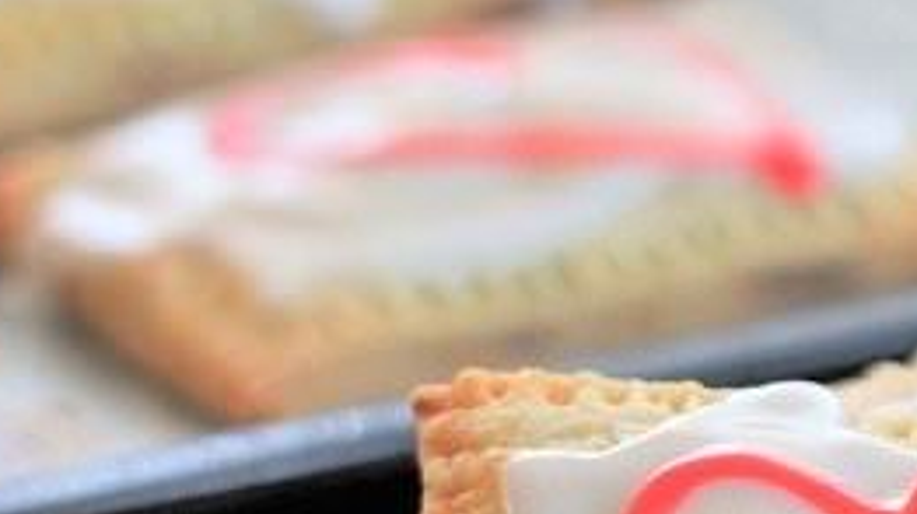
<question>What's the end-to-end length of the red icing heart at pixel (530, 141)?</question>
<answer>86 millimetres</answer>
